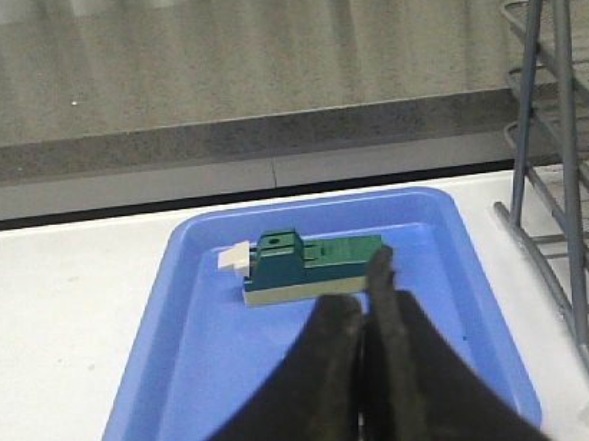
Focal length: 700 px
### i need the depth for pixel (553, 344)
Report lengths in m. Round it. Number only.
0.50

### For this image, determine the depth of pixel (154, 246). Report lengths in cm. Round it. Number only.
70

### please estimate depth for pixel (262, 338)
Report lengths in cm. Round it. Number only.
55

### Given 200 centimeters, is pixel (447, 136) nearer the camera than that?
yes

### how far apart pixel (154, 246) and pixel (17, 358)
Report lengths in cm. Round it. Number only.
16

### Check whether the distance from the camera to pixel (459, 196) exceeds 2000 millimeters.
no

